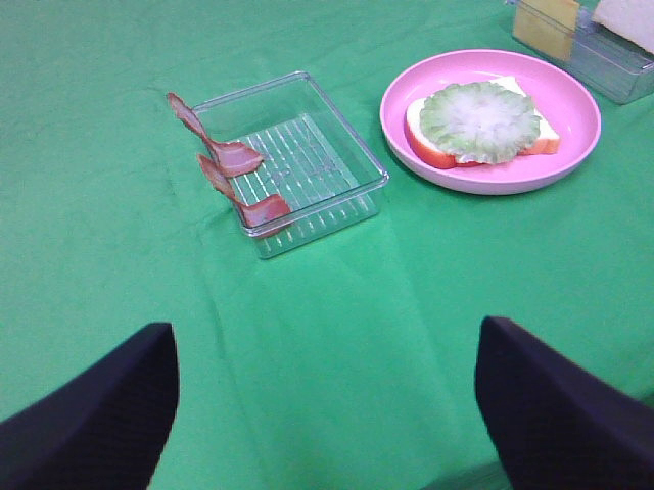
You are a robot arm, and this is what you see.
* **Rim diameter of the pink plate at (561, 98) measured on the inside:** 193 mm
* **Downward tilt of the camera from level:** 52°
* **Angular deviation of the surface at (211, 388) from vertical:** 90°
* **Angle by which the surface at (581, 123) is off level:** 45°
